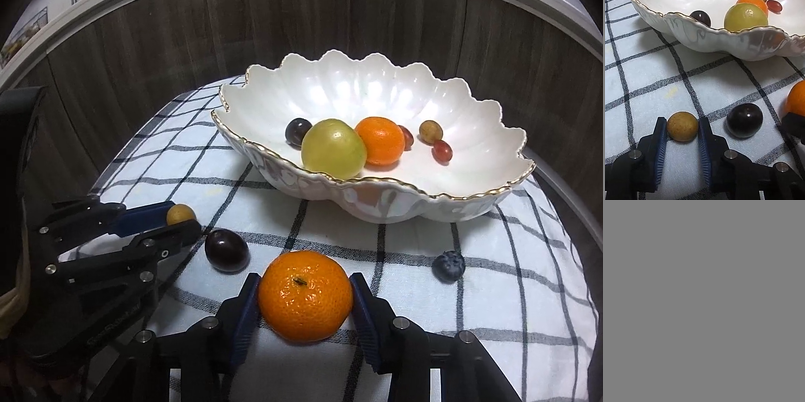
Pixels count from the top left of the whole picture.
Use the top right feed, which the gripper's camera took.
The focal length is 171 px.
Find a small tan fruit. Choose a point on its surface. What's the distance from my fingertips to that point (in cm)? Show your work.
Where the fingertips would meet: at (681, 123), depth ≈ 13.1 cm
Small tan fruit: at (682, 127), depth ≈ 11.3 cm
Forward = object depth - fingertip depth = 11.3 - 13.1 = -1.8 cm
Right of the fingertips ≈ 0.0 cm
Down from the fingertips ≈ -0.2 cm
Distance = √(forward² + right² + down²) = √((-1.8)² + 0.0² + (-0.2)²) = 1.8 cm
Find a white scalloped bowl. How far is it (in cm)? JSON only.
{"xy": [756, 46], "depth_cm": 11.5}
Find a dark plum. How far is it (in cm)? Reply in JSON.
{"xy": [744, 121], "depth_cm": 11.1}
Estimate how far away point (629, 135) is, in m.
0.129
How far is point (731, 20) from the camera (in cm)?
15.7
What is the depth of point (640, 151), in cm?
8.2
